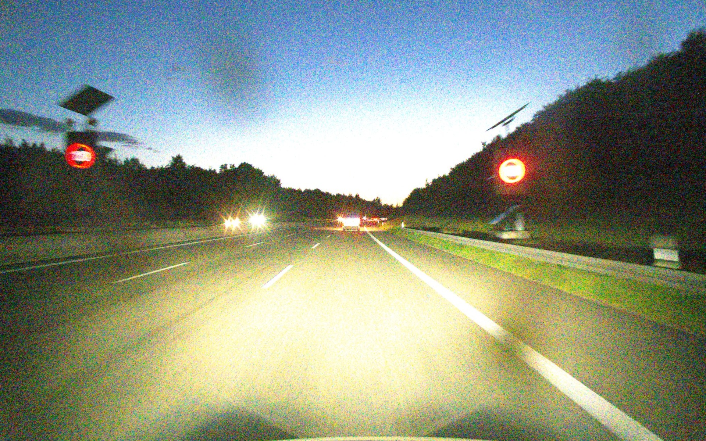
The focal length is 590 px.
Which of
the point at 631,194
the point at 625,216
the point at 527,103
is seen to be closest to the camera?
the point at 625,216

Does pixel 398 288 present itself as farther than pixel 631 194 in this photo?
No

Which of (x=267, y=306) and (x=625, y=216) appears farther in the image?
(x=625, y=216)

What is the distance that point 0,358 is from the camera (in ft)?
20.8

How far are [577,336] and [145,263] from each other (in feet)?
49.6

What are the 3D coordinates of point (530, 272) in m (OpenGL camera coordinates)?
(4.79, -1.48, -16.57)

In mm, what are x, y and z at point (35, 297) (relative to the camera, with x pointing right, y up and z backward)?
(-5994, -1420, -10995)

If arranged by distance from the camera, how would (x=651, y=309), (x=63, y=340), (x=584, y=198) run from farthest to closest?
1. (x=584, y=198)
2. (x=651, y=309)
3. (x=63, y=340)

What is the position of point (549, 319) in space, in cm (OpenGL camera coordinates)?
(302, -155, -941)

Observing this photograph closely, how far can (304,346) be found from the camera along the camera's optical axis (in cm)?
713

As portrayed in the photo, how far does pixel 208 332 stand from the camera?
7.99 meters

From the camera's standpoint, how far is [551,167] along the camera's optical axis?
45663mm

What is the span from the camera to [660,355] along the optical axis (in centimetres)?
690

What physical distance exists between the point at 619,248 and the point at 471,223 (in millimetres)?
24546

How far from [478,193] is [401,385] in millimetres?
56126

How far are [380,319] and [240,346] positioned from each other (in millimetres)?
2636

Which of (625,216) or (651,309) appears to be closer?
(651,309)

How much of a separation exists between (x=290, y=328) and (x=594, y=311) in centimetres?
531

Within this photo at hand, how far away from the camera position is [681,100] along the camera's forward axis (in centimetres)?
3155

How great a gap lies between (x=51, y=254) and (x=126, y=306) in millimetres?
12358

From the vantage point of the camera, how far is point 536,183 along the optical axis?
42.0m

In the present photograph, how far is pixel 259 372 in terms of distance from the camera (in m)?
5.97

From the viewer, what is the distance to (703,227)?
1637 cm
